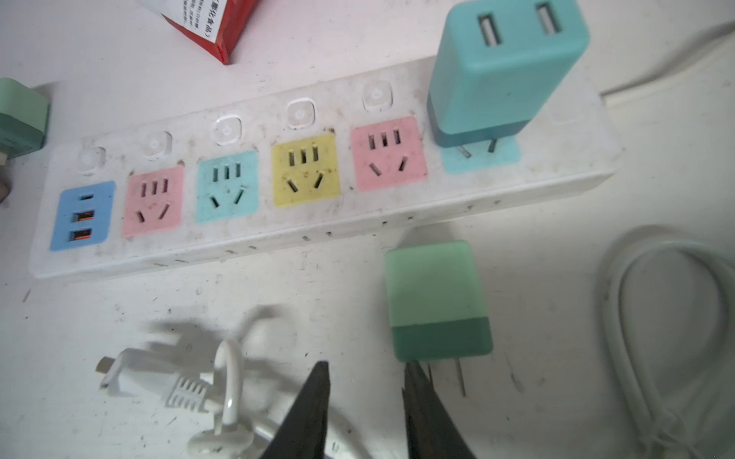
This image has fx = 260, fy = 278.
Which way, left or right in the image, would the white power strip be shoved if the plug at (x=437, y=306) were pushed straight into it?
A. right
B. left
A
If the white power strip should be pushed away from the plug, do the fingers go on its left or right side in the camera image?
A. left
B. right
A
